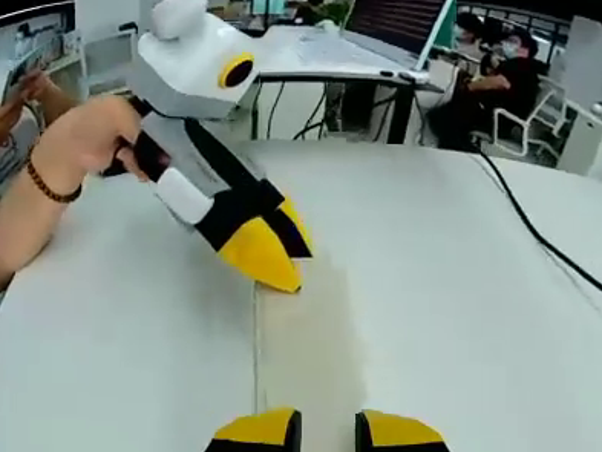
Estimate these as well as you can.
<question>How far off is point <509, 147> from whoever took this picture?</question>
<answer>65.0 inches</answer>
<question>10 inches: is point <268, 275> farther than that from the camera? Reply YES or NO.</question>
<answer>NO</answer>
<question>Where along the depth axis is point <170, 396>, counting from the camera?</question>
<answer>6.3 inches</answer>
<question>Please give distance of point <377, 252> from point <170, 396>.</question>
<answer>7.6 inches</answer>
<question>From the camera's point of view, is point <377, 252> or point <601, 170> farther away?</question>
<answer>point <601, 170></answer>
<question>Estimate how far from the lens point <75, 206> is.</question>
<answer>11.9 inches</answer>
